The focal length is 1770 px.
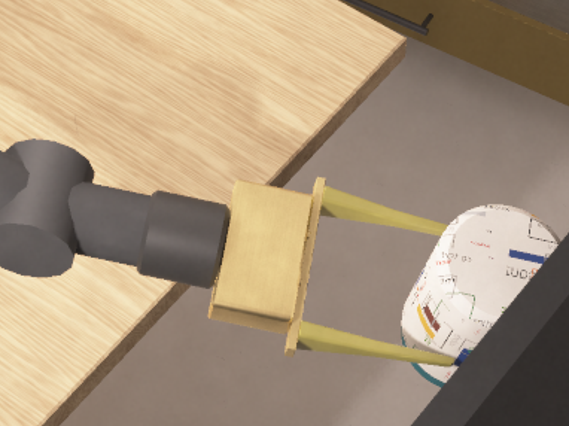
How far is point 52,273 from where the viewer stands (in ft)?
3.727

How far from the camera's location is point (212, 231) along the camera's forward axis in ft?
3.667

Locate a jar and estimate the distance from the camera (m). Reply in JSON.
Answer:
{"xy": [472, 282], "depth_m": 1.087}

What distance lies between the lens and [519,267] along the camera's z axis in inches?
43.15

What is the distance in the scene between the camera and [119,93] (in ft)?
4.753

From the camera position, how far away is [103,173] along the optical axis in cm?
140.2

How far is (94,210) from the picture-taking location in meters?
1.117
